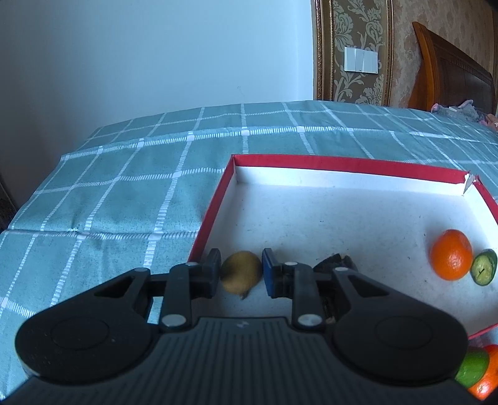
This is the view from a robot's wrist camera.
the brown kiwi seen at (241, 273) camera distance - 14 centimetres
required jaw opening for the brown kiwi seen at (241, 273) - 3 centimetres
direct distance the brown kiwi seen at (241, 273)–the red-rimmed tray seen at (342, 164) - 16 centimetres
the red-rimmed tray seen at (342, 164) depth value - 23 centimetres
